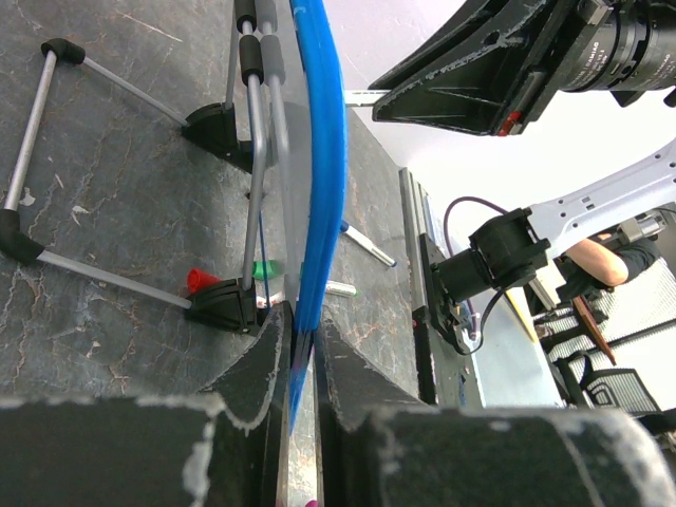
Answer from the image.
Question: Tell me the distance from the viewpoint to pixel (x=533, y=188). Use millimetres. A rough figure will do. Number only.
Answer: 916

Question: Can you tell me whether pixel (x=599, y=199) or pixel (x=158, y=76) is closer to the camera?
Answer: pixel (x=158, y=76)

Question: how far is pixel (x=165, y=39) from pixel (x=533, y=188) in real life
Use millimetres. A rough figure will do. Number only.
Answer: 756

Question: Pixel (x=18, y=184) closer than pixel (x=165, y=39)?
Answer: yes

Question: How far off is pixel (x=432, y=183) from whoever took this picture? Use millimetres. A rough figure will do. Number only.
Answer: 918

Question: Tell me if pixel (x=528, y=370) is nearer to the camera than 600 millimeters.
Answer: no

